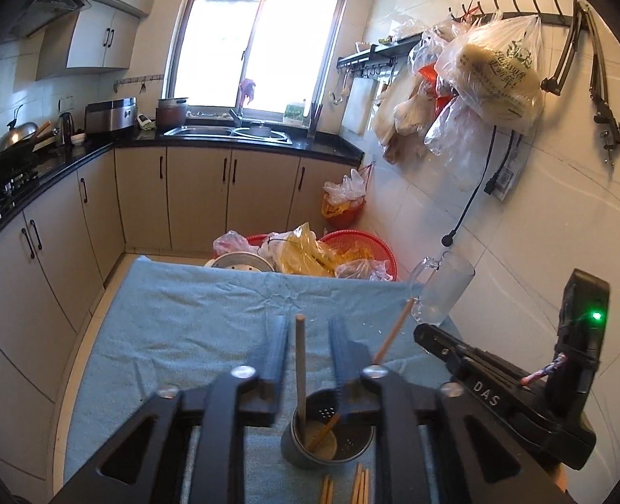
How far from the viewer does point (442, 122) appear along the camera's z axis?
0.519 m

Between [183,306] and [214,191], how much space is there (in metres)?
1.053

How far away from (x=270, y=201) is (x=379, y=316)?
106.6 centimetres

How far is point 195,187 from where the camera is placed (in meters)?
1.260

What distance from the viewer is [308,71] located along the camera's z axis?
149.9cm

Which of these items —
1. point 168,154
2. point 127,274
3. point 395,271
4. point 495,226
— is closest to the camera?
point 127,274

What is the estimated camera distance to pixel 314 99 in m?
1.586

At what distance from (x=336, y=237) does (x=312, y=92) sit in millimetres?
1295

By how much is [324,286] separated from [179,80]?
1868mm

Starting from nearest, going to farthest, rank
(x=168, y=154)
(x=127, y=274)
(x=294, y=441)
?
(x=294, y=441), (x=127, y=274), (x=168, y=154)

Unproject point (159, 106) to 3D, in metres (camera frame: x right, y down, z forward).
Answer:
(-0.961, -0.942, 1.199)

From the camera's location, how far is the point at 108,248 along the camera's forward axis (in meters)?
1.127

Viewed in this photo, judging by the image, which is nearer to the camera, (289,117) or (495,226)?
(495,226)

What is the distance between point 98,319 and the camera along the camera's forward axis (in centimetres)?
94.2

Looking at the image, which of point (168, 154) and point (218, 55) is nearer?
point (168, 154)

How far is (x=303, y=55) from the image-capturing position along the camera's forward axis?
141.6 centimetres

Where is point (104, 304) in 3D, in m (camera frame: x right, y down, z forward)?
(-1.152, 0.282, 1.032)

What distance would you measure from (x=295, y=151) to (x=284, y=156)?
0.064 m

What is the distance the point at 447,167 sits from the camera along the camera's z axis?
1.860 feet

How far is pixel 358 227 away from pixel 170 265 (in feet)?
3.370

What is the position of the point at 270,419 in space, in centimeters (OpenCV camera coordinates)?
(-1.3, 5.3, 6.6)

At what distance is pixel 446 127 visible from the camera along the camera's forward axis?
1.694 ft

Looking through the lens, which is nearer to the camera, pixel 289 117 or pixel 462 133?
pixel 462 133
